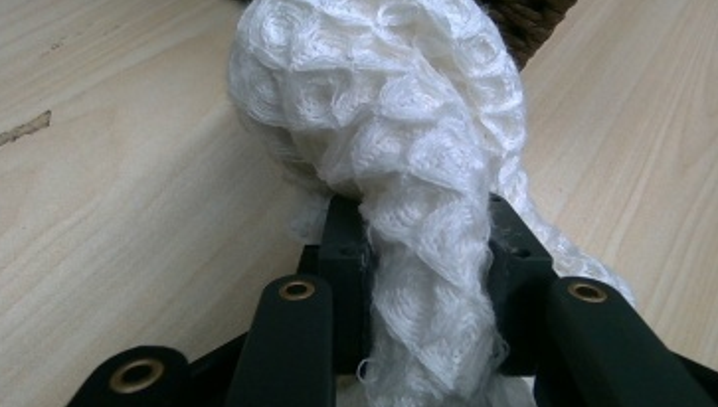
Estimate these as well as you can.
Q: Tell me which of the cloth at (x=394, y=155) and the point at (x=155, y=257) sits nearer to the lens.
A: cloth at (x=394, y=155)
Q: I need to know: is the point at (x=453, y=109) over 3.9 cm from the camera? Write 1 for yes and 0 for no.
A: 1
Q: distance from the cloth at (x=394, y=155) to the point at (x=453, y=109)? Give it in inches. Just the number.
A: 0.6
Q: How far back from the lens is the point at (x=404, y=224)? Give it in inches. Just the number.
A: 2.9
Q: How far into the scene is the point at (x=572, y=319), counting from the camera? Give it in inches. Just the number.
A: 2.4
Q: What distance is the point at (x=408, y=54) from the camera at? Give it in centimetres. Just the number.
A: 8.3
